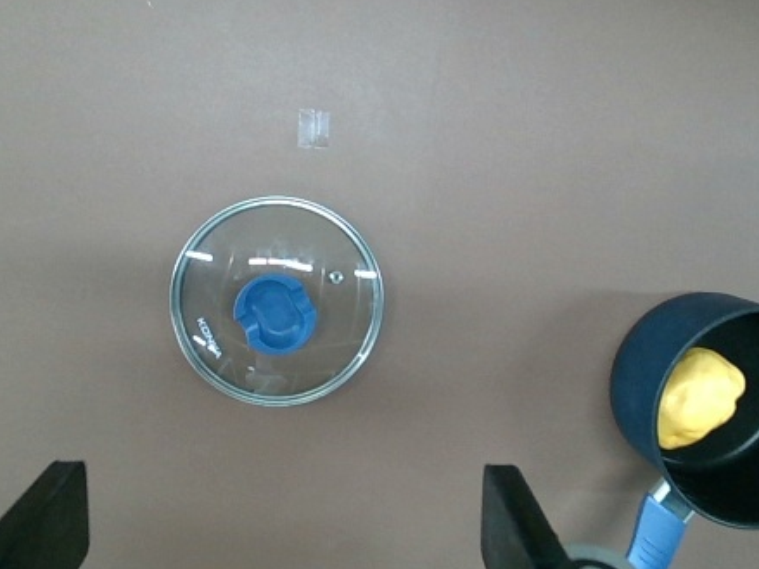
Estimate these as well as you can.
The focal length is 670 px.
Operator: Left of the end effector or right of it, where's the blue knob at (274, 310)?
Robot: Should be left.
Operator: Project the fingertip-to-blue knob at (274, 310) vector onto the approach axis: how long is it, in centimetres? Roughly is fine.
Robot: 33 centimetres more.
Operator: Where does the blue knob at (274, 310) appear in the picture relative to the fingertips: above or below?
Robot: The blue knob at (274, 310) appears above the fingertips in the picture.
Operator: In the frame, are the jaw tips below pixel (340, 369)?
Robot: Yes.
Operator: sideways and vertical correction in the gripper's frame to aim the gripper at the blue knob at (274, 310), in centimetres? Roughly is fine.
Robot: Move the gripper 3 centimetres left and 3 centimetres down.
